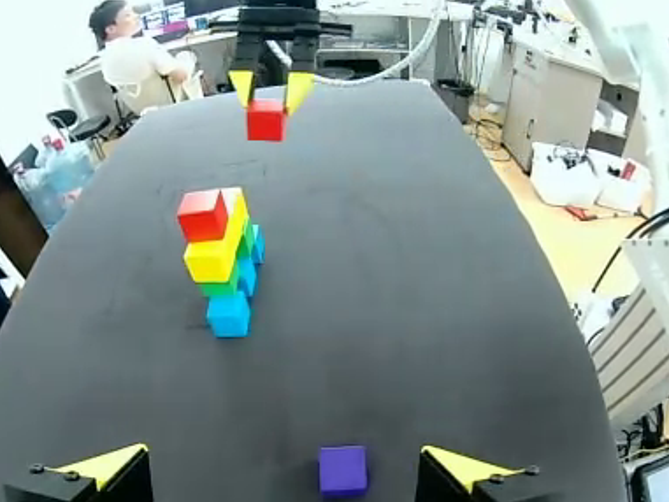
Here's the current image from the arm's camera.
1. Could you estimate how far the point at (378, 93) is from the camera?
Roughly 0.749 m.
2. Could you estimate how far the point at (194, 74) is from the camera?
Roughly 1.992 m.
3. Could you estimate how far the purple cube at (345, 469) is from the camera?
Roughly 0.209 m.
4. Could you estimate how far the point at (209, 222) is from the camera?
Roughly 0.269 m.
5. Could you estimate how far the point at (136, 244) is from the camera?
Roughly 0.425 m.
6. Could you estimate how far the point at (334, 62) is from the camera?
Roughly 2.676 m.
